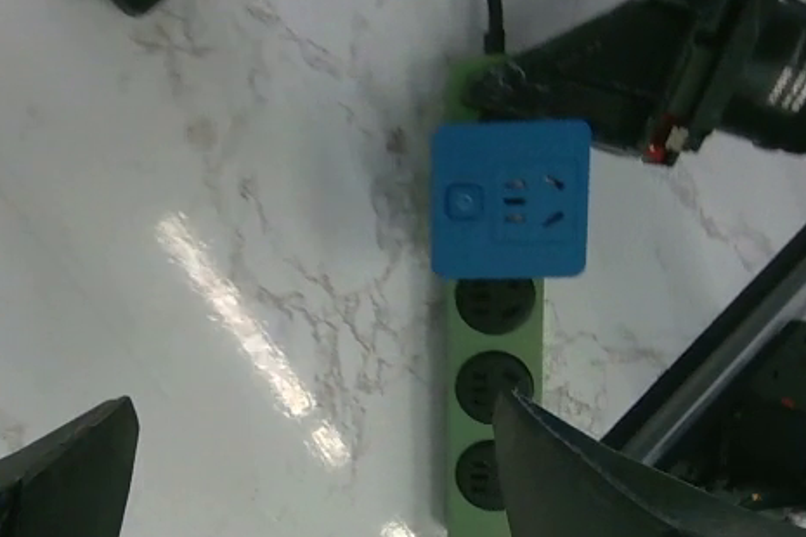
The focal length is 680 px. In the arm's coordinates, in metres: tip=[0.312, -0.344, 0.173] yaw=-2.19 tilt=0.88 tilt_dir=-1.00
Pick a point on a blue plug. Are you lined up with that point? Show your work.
Blue plug: at (510, 200)
Going straight down, the gripper lands at: (164, 344)
Gap right in the picture ≈ 0.111 m
Gap up in the picture ≈ 0.058 m
Picture right, in the arm's axes = (cos(yaw), sin(yaw)) = (cos(-2.19), sin(-2.19)) = (-0.580, -0.814)
Picture up, in the arm's axes = (-sin(yaw), cos(yaw)) = (0.814, -0.580)
Move = gap right × picture right + gap up × picture up = 0.111 × (-0.580, -0.814) + 0.058 × (0.814, -0.580) = (-0.017, -0.124) m
Target = tip + move = (0.312, -0.344) + (-0.017, -0.124) = (0.295, -0.468) m
Distance to move = √((-0.017)² + (-0.124)²) = 0.125 m
Lined up (within 0.02 m)? 0.125 ≥ 0.02, so no
